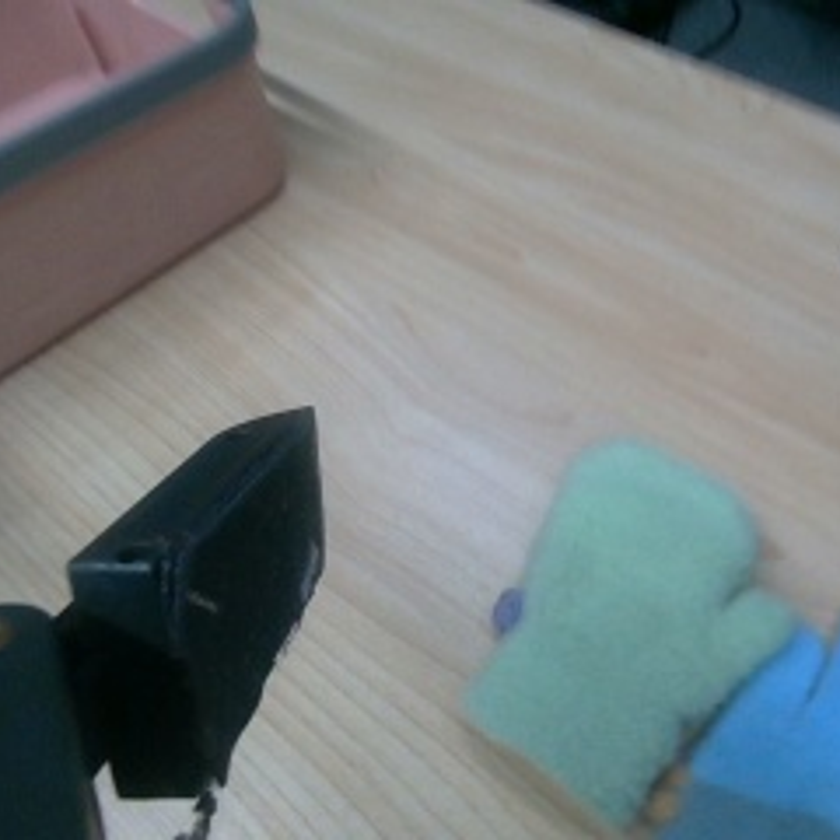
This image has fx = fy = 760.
Looking at this image, is the green mitten narrow enough for a gripper whose fingers open to 4 cm? Return a boolean.
false
answer left or right: which way must the green mitten move to be horizontally centred in the image?
left
